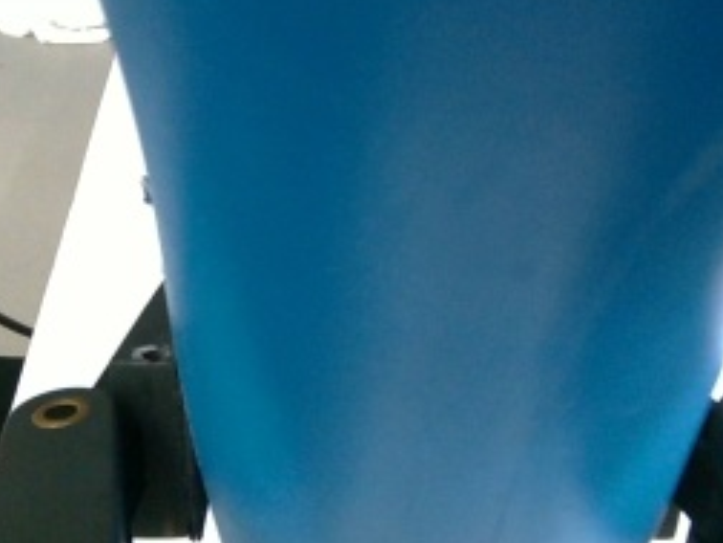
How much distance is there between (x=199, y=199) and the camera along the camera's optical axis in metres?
0.05

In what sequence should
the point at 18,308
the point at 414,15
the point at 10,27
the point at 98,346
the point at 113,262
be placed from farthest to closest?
the point at 10,27
the point at 18,308
the point at 113,262
the point at 98,346
the point at 414,15

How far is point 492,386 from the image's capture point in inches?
2.06

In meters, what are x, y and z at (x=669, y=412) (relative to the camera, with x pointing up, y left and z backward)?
(-0.013, -0.029, -0.061)

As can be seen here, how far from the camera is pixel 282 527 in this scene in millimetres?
66

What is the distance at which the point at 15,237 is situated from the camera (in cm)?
119.6

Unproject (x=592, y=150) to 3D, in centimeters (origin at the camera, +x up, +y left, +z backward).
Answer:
(0.8, -1.5, -4.0)

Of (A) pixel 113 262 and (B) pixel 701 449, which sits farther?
(A) pixel 113 262

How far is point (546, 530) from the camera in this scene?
0.07 meters

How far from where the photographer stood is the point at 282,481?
6.2 centimetres

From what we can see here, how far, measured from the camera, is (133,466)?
74mm

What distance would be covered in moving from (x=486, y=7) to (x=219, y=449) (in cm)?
5.0

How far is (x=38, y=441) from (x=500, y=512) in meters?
0.05

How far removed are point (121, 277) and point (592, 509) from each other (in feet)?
0.66

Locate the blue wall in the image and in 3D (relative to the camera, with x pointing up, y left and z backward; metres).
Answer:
[431,280], at (-0.001, -0.005, -0.046)

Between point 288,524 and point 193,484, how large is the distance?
0.02 metres

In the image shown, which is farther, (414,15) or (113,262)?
(113,262)

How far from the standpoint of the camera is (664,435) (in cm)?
6.3
